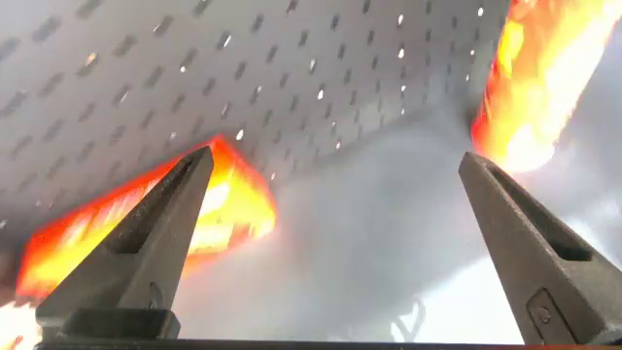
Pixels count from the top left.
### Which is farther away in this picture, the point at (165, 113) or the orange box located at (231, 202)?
orange box located at (231, 202)

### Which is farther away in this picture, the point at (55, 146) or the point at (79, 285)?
point at (55, 146)

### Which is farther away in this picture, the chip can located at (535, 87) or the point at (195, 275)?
point at (195, 275)

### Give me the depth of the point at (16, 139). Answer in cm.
18

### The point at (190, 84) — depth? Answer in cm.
20

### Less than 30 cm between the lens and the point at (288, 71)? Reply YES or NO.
YES

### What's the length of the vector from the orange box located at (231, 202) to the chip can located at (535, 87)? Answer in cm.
23

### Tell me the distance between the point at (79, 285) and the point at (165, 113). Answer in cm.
17

